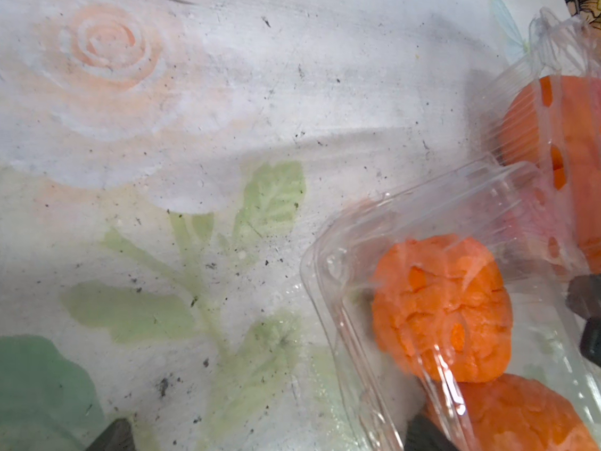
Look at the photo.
- Which sideways direction should the gripper take to stay clear of the orange fruit at (439,308)?
- Left.
- Will the fingertips stop short of the orange fruit at (439,308) if the gripper is pushed forward 10 cm? (Y/N)
- N.
